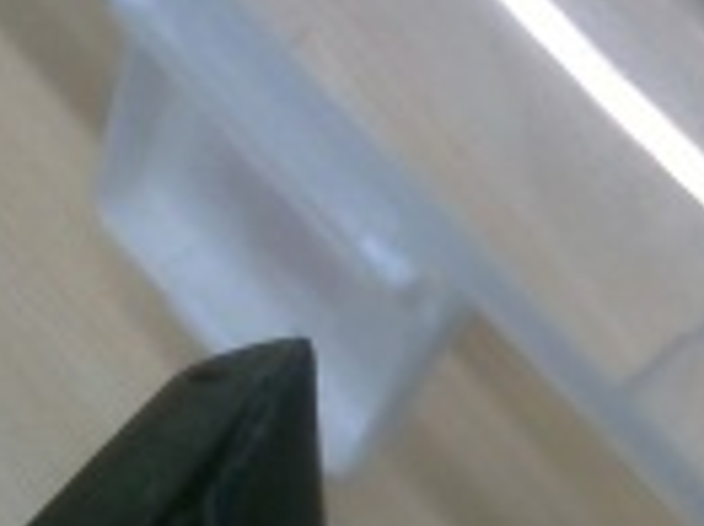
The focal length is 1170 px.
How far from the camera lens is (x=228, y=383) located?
94 mm

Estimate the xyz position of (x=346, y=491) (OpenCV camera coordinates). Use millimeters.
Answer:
(0, 49, 251)

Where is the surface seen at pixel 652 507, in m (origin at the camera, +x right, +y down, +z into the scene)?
(0.063, 0.051, 0.235)

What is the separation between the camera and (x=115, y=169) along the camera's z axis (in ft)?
0.709

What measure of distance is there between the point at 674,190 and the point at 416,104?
0.202 feet

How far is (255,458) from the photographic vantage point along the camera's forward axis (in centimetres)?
8.7

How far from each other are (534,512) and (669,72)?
0.337ft

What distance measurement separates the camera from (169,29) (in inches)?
6.73

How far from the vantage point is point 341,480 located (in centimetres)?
25.1

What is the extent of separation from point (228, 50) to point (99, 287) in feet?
0.392

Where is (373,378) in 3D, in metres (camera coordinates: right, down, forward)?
(0.004, 0.018, 0.182)

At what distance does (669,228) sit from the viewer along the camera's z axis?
249 mm

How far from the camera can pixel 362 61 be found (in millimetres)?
275

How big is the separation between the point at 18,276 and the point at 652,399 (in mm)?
143

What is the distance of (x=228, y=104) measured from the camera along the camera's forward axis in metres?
0.166

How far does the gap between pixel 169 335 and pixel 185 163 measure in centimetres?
6.9

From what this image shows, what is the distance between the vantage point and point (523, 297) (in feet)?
0.816
